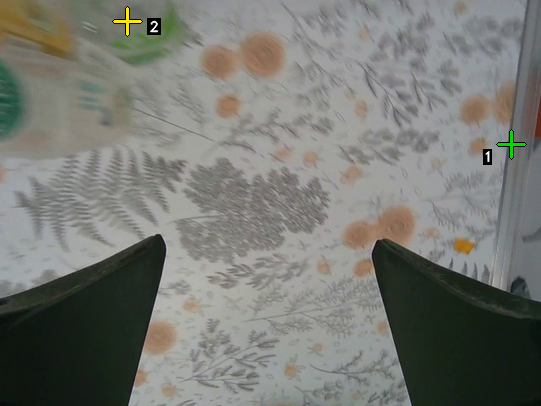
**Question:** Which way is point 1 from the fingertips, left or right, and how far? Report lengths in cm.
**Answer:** right: 26 cm

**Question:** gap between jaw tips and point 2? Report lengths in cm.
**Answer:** 25 cm

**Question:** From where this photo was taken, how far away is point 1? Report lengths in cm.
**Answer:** 35 cm

